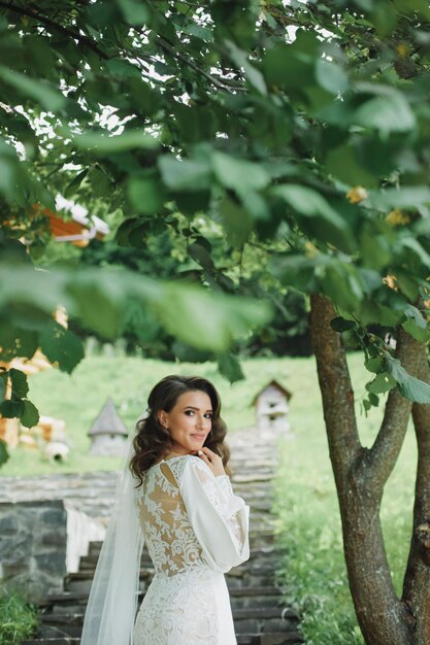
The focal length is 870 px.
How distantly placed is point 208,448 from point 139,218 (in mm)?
1413

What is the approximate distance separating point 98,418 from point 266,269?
5953mm

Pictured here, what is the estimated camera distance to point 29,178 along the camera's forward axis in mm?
1579

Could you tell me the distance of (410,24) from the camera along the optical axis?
3180 mm

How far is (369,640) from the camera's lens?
4066 mm

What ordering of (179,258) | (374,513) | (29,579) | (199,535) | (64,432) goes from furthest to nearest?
(64,432) → (179,258) → (29,579) → (374,513) → (199,535)

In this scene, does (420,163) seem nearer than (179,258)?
Yes

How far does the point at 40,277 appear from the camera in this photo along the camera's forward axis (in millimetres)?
1158

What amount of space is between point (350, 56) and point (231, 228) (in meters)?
2.36

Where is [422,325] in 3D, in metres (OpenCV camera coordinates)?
(0.56, 0.01, 2.35)

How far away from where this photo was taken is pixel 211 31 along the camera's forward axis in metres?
2.78

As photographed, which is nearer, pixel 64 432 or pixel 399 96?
pixel 399 96

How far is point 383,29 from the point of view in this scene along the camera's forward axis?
2.08m

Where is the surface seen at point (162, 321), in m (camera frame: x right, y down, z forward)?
(-0.07, 0.00, 1.22)

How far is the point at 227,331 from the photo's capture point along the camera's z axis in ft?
3.74

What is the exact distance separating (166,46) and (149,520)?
184cm

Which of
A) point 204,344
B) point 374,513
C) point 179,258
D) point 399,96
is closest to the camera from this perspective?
point 204,344

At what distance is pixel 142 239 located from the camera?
2691mm

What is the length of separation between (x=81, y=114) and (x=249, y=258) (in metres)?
5.07

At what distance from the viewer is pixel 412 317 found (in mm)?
2381

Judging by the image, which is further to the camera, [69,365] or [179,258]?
[179,258]

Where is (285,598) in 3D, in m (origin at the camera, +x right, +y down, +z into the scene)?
(0.47, 1.83, 5.78)

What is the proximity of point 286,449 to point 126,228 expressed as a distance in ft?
28.1
